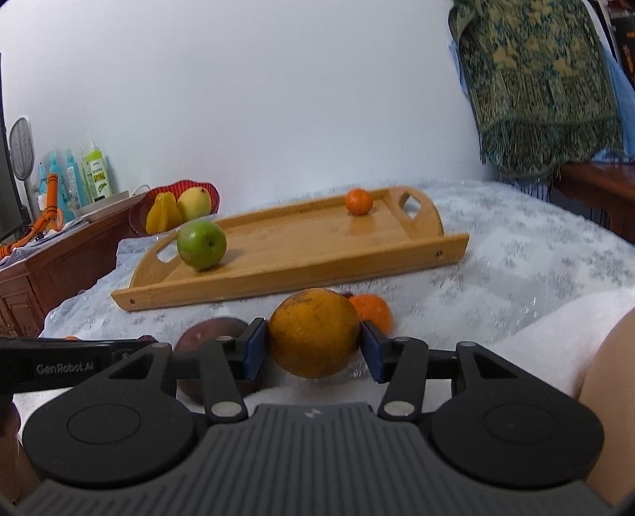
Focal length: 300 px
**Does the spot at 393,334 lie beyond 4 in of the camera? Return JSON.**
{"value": true}

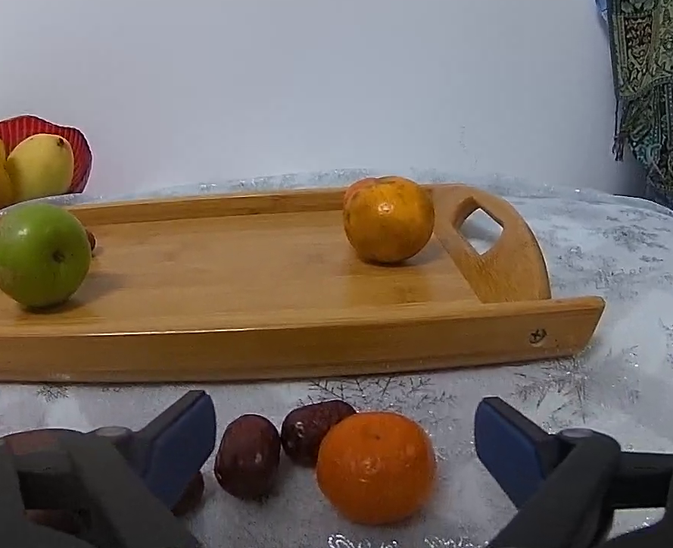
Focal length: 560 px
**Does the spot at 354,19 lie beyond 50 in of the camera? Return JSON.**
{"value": false}

